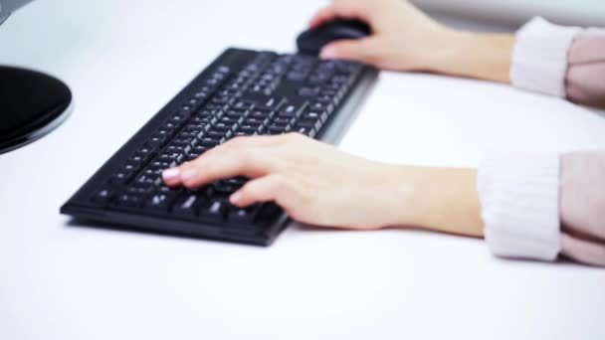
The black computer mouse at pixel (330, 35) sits 1204 millimeters from the camera.
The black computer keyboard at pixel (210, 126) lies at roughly 981 millimeters from the camera.
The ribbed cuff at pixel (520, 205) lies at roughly 849 millimeters from the camera.
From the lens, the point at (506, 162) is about 874 millimeters away.
